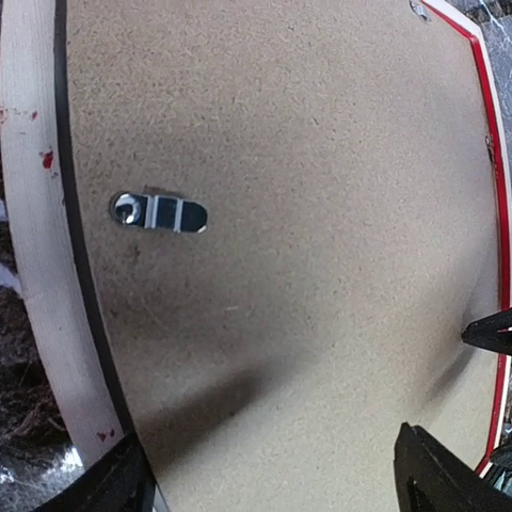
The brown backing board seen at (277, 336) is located 1.5 in from the end effector's fingertips.
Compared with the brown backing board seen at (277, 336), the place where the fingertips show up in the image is lower.
